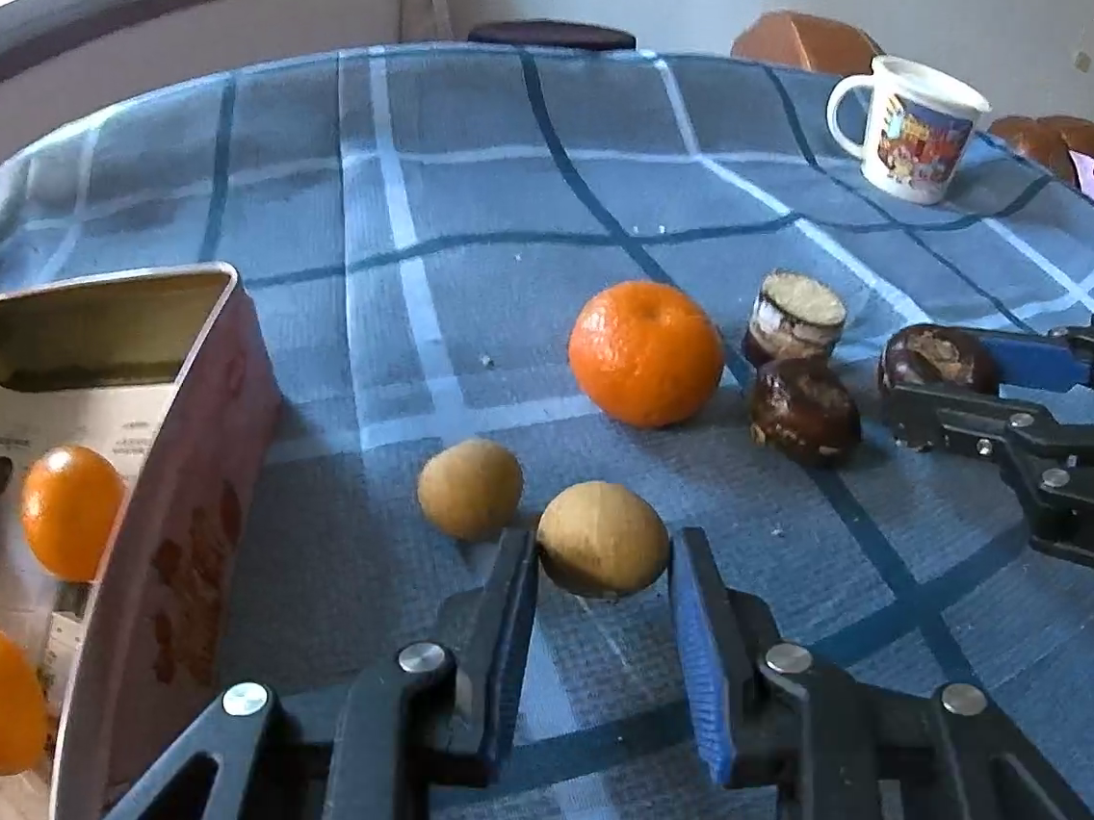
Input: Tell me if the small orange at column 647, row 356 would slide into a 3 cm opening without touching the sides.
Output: no
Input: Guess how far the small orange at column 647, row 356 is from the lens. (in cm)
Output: about 16.7 cm
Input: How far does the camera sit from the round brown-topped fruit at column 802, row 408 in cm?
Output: about 16.5 cm
